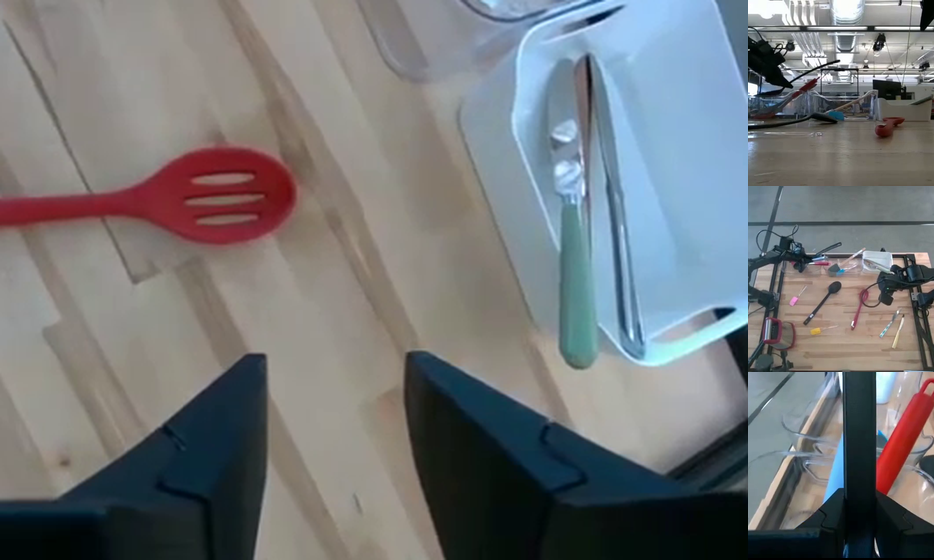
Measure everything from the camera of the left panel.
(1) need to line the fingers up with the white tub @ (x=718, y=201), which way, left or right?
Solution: Right.
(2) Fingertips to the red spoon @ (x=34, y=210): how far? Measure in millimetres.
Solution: Roughly 260 mm.
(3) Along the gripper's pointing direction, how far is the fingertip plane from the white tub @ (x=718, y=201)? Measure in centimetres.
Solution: Roughly 26.2 cm.
